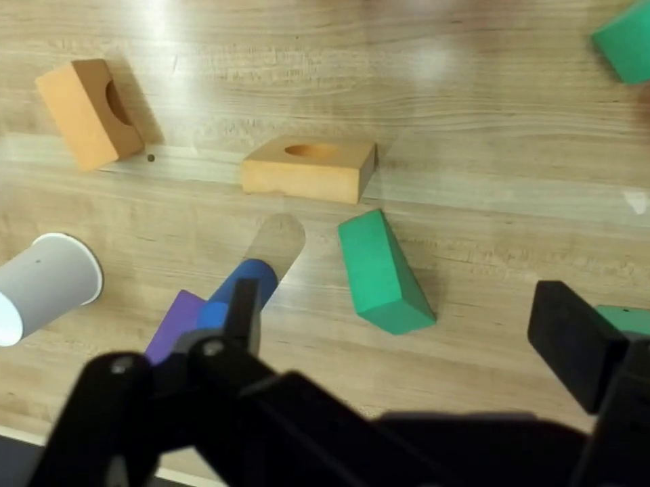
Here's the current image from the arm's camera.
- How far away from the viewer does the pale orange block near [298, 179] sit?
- 12 in
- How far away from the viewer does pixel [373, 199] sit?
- 15 in
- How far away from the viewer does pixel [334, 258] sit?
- 16 in
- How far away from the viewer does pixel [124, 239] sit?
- 17 in
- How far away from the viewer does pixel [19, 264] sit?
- 16 in
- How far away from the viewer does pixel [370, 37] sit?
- 13 in
